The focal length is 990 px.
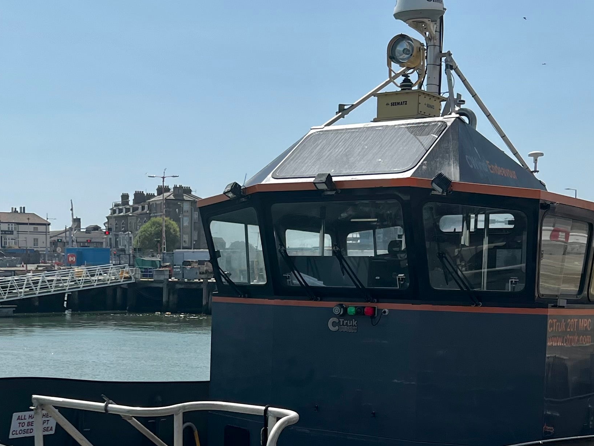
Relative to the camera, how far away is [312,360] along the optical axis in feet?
25.4

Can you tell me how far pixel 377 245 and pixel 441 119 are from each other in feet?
3.91

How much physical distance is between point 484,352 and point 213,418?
263 centimetres

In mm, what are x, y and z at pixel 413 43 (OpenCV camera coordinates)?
(1063, -1633, 9542)

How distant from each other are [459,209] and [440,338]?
3.08ft

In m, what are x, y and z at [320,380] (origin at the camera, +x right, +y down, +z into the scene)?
(0.18, 1.23, 7.70)

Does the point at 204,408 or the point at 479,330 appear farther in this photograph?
the point at 479,330

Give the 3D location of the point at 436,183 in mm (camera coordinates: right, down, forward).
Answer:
(952, -257, 6994)

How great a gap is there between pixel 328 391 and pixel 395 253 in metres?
1.21

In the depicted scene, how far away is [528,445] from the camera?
229 inches

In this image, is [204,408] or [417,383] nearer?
[204,408]

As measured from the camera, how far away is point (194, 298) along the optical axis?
6656 centimetres

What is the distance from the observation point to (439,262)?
729 centimetres

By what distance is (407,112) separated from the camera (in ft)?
29.3

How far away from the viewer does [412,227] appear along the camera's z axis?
284 inches

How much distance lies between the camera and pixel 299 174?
7.87 meters

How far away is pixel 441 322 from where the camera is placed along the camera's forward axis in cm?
729

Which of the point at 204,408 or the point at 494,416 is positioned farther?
the point at 494,416

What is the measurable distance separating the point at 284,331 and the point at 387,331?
3.01 feet

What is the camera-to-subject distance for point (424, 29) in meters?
9.95

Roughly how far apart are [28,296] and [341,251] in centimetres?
5667
